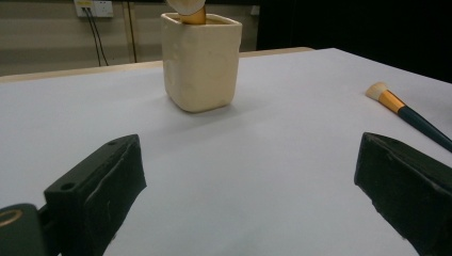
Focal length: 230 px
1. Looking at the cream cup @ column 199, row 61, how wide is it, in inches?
Somewhere near 3.8 in.
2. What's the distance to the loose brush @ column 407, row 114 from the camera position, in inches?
The depth is 13.1 in.
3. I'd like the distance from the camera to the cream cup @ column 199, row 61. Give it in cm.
26.1 cm.
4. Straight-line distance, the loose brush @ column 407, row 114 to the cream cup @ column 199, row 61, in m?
Looks like 0.306 m.
